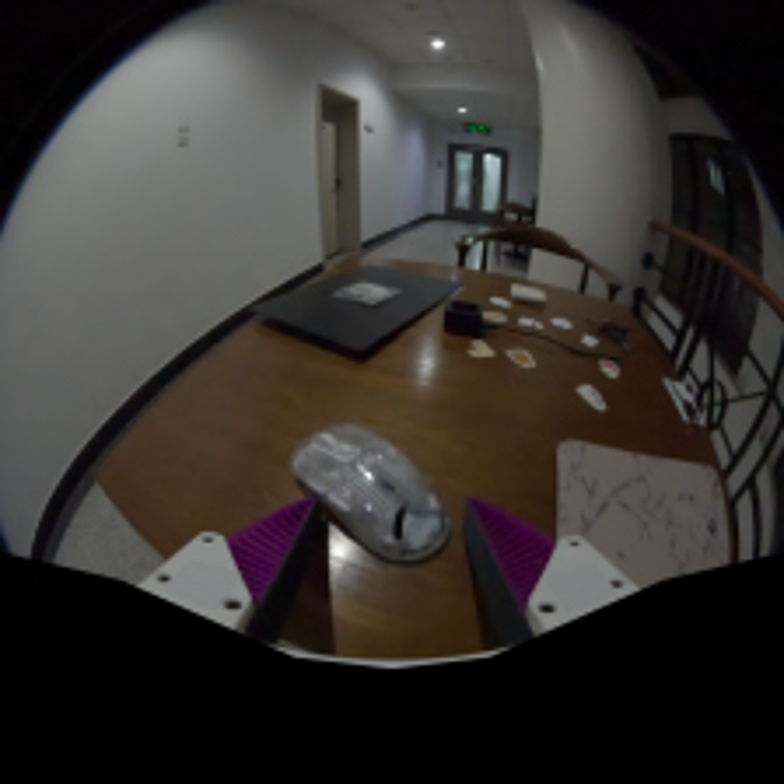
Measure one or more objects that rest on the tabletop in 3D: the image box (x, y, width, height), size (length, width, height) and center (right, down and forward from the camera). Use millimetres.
1. transparent computer mouse: [290, 424, 162, 136], [118, 60, 31], [-16, 67, 203] mm

